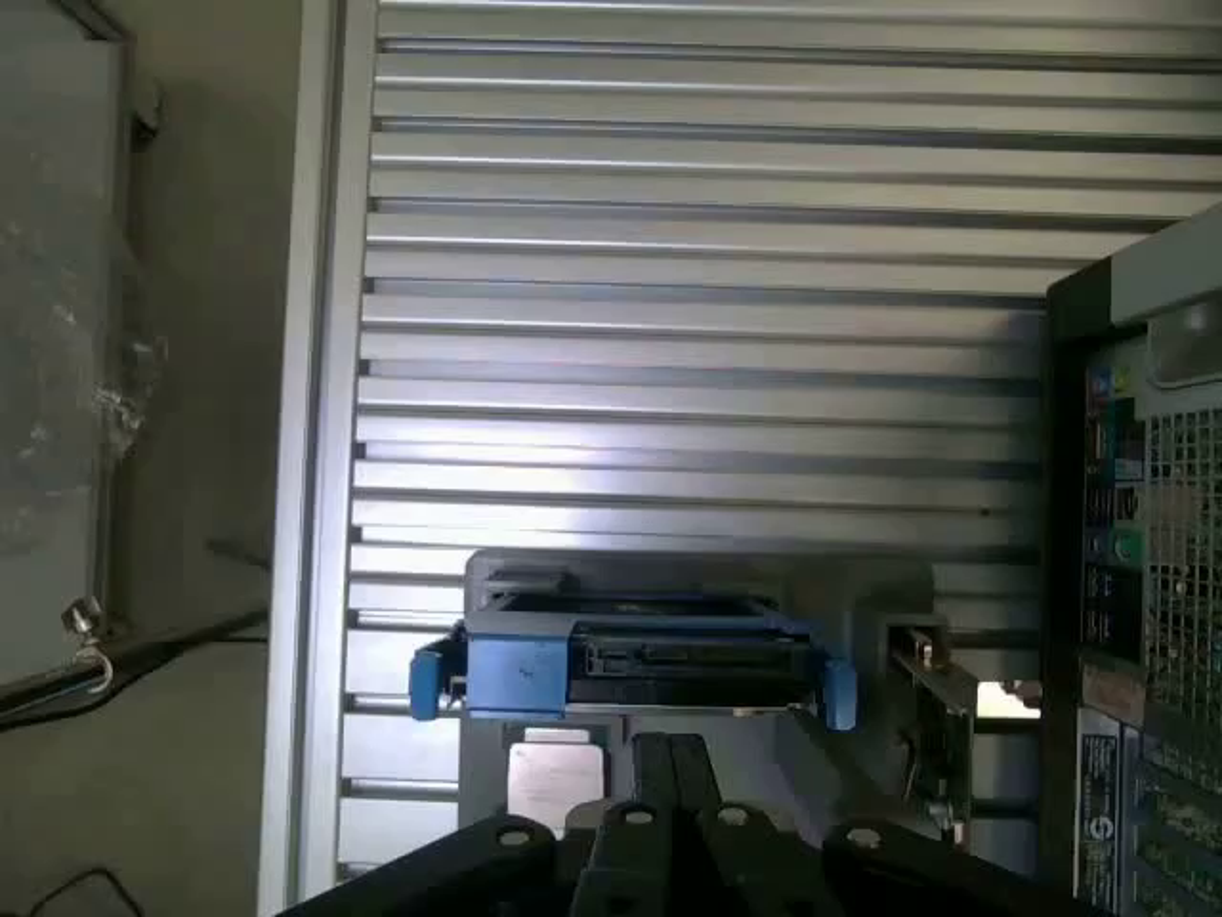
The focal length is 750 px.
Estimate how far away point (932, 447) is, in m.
0.349
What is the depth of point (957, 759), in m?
0.271
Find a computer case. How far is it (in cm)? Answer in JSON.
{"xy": [1146, 631], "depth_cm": 29.0}
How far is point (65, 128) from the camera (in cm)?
114.4
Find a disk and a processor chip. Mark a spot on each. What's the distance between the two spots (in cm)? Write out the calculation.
Disk: pixel (638, 660), depth ≈ 19.6 cm
Processor chip: pixel (554, 780), depth ≈ 32.3 cm
Offset across the image ≈ 9.0 cm
Depth offset = 32.3 − 19.6 = 12.7 cm
Total distance = √(offset across the image² + depth offset²) = √(9.0² + 12.7²) = 15.6 cm
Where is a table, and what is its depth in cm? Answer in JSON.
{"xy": [724, 285], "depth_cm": 35.5}
